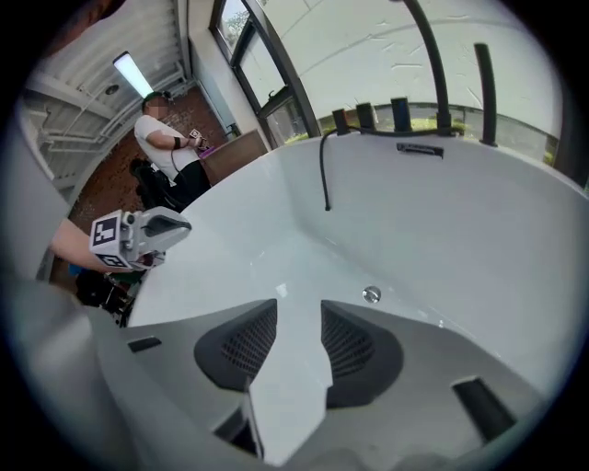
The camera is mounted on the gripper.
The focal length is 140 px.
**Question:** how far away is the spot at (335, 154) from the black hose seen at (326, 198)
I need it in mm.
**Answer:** Approx. 182 mm

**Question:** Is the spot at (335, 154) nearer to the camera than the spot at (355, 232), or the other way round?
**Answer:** The spot at (335, 154)

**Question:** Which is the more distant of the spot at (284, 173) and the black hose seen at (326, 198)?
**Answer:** The spot at (284, 173)

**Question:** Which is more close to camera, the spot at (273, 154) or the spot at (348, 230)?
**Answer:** The spot at (348, 230)

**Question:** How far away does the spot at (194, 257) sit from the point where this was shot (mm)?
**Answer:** Approx. 594 mm

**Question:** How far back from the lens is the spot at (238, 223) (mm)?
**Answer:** Approx. 719 mm

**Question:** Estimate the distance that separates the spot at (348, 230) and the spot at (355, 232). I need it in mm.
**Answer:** Approx. 37 mm

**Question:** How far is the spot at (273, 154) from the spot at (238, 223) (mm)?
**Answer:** Approx. 428 mm

